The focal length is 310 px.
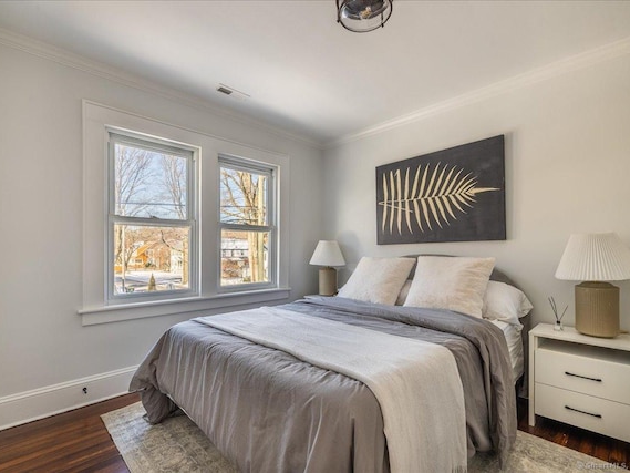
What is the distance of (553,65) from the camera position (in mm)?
2307

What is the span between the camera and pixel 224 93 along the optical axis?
2.83m

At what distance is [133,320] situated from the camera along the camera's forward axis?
2600mm

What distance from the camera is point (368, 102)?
116 inches

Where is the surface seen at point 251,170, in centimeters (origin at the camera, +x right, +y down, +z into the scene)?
(-71, -75, 353)

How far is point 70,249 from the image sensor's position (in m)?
2.30

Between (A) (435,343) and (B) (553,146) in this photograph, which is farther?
(B) (553,146)

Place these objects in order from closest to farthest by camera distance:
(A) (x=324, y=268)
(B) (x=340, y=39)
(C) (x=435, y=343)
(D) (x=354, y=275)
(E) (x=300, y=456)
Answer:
(E) (x=300, y=456) < (C) (x=435, y=343) < (B) (x=340, y=39) < (D) (x=354, y=275) < (A) (x=324, y=268)

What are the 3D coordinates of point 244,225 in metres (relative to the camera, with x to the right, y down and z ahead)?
(-0.78, -0.12, 3.42)

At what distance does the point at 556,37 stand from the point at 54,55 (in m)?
3.45

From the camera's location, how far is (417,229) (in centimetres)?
312

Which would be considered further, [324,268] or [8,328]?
[324,268]

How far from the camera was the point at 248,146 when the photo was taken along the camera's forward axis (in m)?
3.36

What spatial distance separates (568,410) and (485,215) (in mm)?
1480

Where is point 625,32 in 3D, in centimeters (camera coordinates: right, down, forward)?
(201, -132, 196)

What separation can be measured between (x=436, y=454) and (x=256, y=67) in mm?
2645

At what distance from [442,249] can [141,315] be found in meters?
2.76

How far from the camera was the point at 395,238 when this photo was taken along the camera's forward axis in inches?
130

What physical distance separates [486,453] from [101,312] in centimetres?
276

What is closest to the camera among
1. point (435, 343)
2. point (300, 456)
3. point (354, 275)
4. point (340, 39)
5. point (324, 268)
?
point (300, 456)

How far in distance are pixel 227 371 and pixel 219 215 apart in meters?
1.99

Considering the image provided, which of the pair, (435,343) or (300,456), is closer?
(300,456)

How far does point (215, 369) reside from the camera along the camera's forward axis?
1.57m
